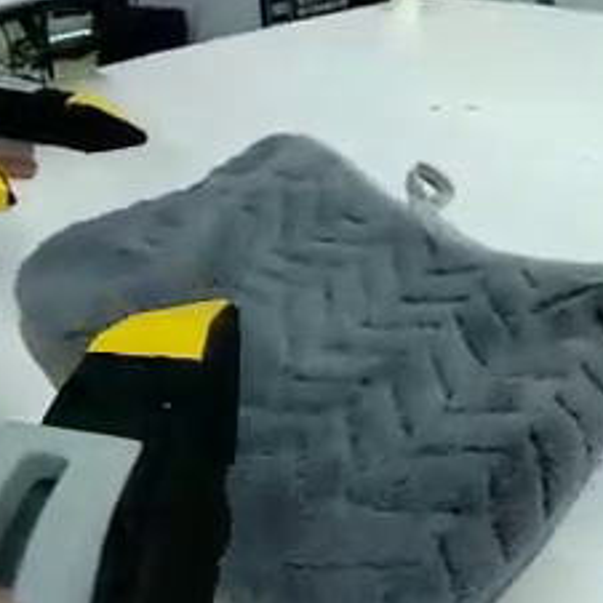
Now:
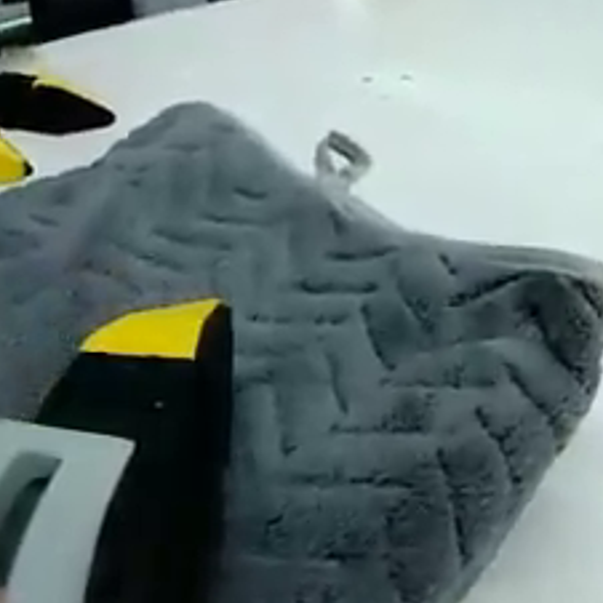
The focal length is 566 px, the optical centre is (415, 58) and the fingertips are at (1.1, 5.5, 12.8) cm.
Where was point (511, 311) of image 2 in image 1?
[583, 317]
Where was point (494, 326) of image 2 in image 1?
[569, 330]
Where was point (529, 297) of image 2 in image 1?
[597, 305]
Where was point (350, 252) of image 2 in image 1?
[444, 268]
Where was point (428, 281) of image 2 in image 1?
[513, 292]
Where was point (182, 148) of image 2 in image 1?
[289, 177]
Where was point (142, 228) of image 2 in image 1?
[261, 248]
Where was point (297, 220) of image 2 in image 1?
[397, 241]
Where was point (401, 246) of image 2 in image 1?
[488, 263]
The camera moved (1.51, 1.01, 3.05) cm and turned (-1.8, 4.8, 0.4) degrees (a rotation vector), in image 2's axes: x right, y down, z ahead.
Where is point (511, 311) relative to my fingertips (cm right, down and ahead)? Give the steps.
Match in image 1: (583, 317)
Lens distortion: too large to triangulate
Depth ≈ 13.9 cm
Right of the camera ≈ 2.6 cm
Down from the camera ≈ 6.8 cm
Offset = (right, down, depth) - fingertips = (2.6, 6.8, 13.9) - (1.1, 5.5, 12.8) = (1.5, 1.3, 1.1) cm
Between the fingers? maybe
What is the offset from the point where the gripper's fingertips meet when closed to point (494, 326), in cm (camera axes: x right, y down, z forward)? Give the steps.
Match in image 1: (569, 330)
Lens distortion: too large to triangulate
Depth ≈ 13.7 cm
Right of the camera ≈ 2.1 cm
Down from the camera ≈ 7.1 cm
Offset = (right, down, depth) - fingertips = (2.1, 7.1, 13.7) - (1.1, 5.5, 12.8) = (1.0, 1.6, 0.9) cm
Between the fingers? maybe
